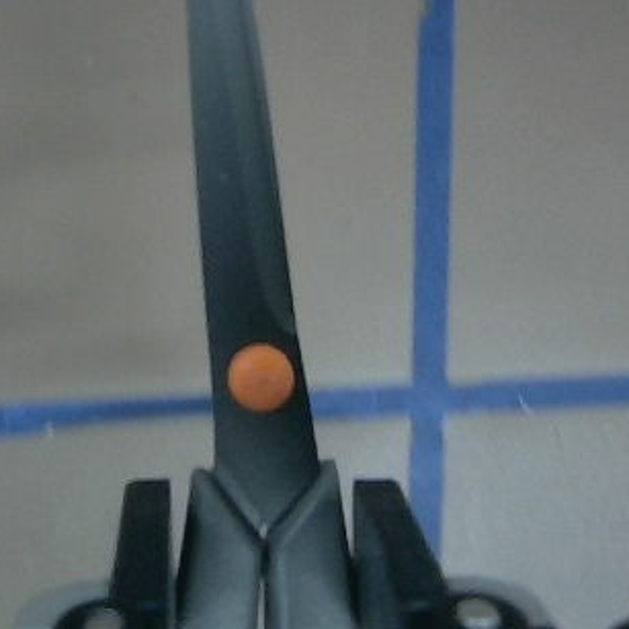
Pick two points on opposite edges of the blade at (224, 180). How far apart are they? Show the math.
Actual size ≈ 1.2 cm
Opposite edges: (196, 182), (276, 177)
Apparent size = sqrt((276 - 196)^2 + (182 - 177)^2) = 80 px
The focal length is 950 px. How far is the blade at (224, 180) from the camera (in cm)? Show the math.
Distance from the camera = focal length * actual size / apparent size = 950 * 1.2 / 80 = 14.2 cm
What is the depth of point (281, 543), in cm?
13.4
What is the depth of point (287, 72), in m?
0.256
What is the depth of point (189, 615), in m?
0.128
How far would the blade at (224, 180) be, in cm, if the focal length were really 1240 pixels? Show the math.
Distance from the camera = focal length * actual size / apparent size = 1240 * 1.2 / 80 = 18.6 cm
